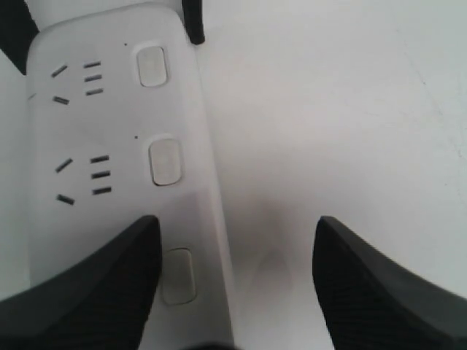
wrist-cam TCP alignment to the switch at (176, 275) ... 2.0 cm left and 0.6 cm down
